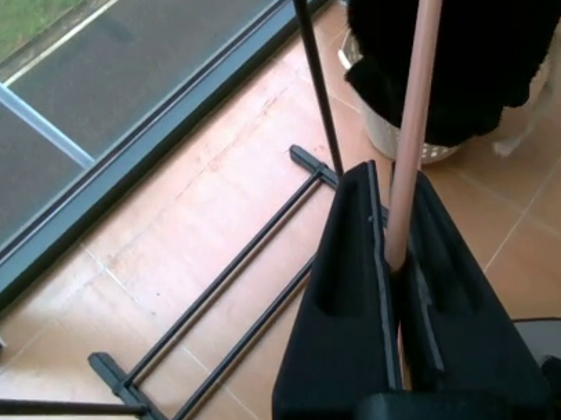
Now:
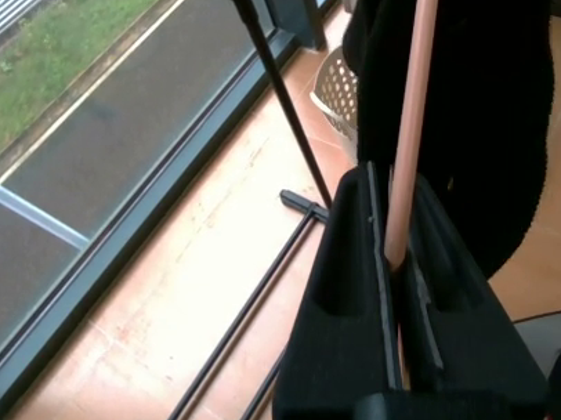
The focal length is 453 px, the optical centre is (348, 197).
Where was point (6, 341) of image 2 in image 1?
out of view
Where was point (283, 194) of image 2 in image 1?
[293, 149]
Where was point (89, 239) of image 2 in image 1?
[93, 160]
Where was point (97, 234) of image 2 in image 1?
[101, 157]
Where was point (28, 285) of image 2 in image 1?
[24, 199]
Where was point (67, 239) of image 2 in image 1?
[72, 156]
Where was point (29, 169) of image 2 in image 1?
[38, 76]
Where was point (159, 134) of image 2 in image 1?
[175, 66]
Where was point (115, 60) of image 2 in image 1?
out of view
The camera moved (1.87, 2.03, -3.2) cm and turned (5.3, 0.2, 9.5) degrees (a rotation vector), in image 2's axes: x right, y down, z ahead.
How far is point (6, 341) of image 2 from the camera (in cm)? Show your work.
In image 1: out of view, so can't triangulate
Depth by eye ≈ 121.9 cm
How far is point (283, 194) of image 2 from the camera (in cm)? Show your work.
In image 1: (293, 149)
Lens distortion: small
Without the rotation = (293, 149) rotated by (-5.3, -0.2, -9.5) degrees = (288, 201)
Parallax in y = 201 - 194 = 7 px, too small to triangulate
Depth by eye ≈ 133.7 cm
